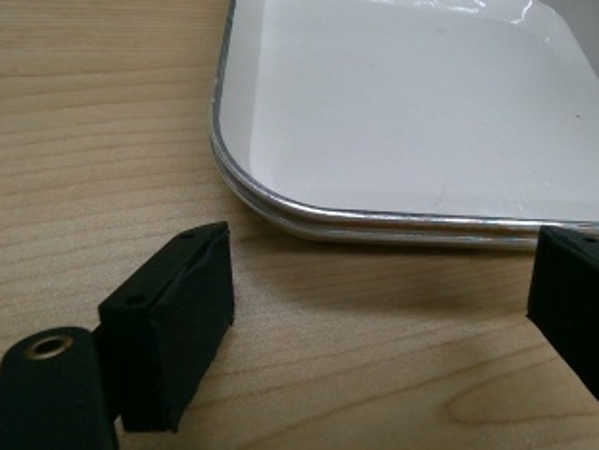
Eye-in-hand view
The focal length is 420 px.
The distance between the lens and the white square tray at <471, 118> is 14.1 cm.
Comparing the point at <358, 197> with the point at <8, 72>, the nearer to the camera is the point at <358, 197>.
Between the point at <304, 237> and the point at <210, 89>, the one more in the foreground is the point at <304, 237>.
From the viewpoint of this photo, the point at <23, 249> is 11.0 cm away.
